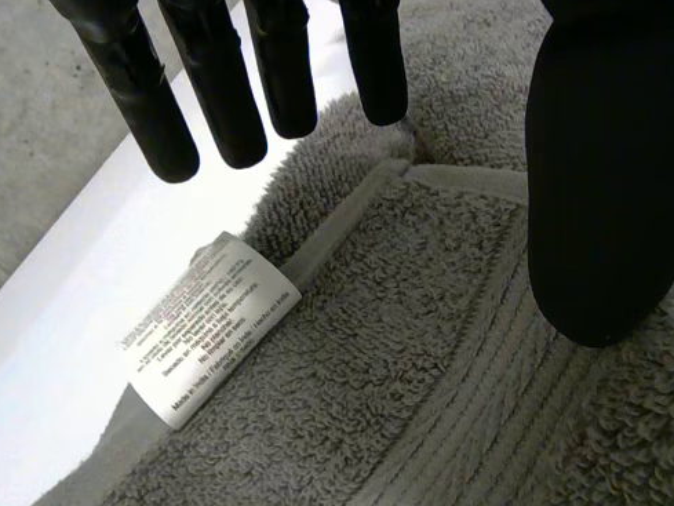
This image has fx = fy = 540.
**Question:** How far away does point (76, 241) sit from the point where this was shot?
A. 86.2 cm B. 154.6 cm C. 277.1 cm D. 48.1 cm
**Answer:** D

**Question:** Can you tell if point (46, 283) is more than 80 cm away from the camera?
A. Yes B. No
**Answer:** B

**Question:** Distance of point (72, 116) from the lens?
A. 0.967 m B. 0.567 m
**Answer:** B

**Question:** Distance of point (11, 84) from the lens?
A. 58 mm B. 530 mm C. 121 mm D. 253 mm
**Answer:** B

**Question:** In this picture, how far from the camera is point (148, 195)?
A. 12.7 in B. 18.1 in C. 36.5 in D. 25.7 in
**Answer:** B

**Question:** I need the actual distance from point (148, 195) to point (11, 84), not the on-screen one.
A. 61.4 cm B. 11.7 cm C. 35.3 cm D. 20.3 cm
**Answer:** D

